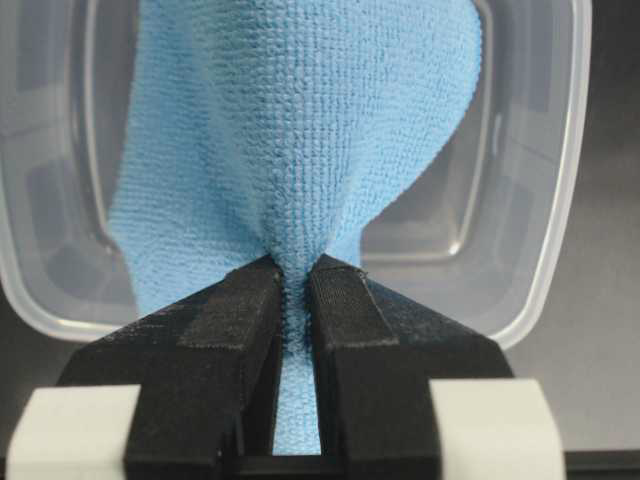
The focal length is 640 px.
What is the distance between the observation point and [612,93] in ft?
0.93

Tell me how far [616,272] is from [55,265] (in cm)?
26.0

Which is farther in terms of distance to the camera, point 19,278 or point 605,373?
point 605,373

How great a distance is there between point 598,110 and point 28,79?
0.24m

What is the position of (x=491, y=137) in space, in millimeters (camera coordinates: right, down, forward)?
(77, -41, 267)

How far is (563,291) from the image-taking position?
0.32 metres

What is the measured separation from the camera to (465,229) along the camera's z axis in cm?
28.1

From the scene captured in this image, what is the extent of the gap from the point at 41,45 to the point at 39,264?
8.4 cm

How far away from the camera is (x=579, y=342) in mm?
325

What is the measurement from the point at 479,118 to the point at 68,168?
171 millimetres

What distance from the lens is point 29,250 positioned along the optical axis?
0.804 feet

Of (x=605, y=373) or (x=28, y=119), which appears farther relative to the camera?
(x=605, y=373)

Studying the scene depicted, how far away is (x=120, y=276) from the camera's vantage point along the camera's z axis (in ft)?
0.89

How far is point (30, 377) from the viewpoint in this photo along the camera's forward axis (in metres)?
0.31

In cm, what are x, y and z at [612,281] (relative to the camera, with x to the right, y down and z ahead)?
(15.0, 2.3, 31.4)

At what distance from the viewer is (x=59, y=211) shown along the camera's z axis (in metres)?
0.26
